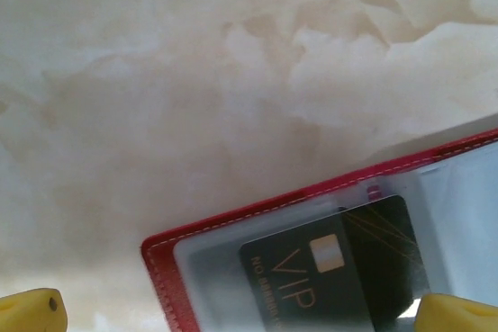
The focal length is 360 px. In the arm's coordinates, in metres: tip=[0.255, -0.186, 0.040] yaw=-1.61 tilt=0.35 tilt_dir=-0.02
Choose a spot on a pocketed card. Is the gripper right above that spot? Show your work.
Pocketed card: at (315, 295)
Spot straight below the gripper: (240, 272)
Offset right in the image ~ 0.025 m
Offset up in the image ~ -0.006 m
Image right, in the arm's axes = (cos(yaw), sin(yaw)) = (cos(-1.61), sin(-1.61)) = (-0.039, -0.999)
Image up, in the arm's axes = (-sin(yaw), cos(yaw)) = (0.999, -0.039)
Move = offset right * image right + offset up * image up = 0.025 * (-0.039, -0.999) + (-0.006) * (0.999, -0.039) = (-0.007, -0.025) m
New position = tip + move = (0.255, -0.186) + (-0.007, -0.025) = (0.248, -0.211) m
Length of the move = sqrt((-0.007)**2 + (-0.025)**2) = 0.026 m
Lined up (within 0.02 m)? 0.026 >= 0.02, so no
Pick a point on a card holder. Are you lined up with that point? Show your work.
Card holder: at (172, 307)
Spot straight below the gripper: (240, 272)
Offset right in the image ~ -0.024 m
Offset up in the image ~ -0.014 m
Image right, in the arm's axes = (cos(yaw), sin(yaw)) = (cos(-1.61), sin(-1.61)) = (-0.039, -0.999)
Image up, in the arm's axes = (-sin(yaw), cos(yaw)) = (0.999, -0.039)
Move = offset right * image right + offset up * image up = -0.024 * (-0.039, -0.999) + (-0.014) * (0.999, -0.039) = (-0.013, 0.025) m
New position = tip + move = (0.255, -0.186) + (-0.013, 0.025) = (0.242, -0.161) m
Length of the move = sqrt((-0.013)**2 + 0.025**2) = 0.028 m
Lined up (within 0.02 m)? 0.028 >= 0.02, so no
